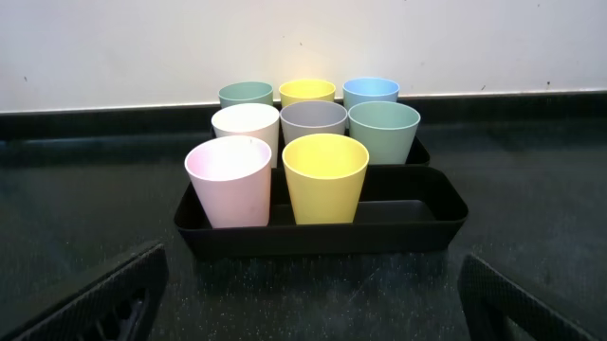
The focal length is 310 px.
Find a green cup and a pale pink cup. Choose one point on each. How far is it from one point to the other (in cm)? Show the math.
Green cup: pixel (384, 129), depth ≈ 33.8 cm
Pale pink cup: pixel (229, 170), depth ≈ 30.8 cm
Difference across the image ≈ 17.0 cm
Depth difference = 33.8 − 30.8 = 3.0 cm
Straight-line distance = √(difference across the image² + depth difference²) = √(17.0² + 3.0²) = 17.3 cm
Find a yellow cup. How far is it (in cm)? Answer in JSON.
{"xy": [325, 157], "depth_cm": 30.8}
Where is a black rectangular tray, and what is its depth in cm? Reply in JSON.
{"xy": [412, 211], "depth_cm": 33.0}
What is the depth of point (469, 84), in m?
0.49
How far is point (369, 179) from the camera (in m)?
0.33
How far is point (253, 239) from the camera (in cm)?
27.1
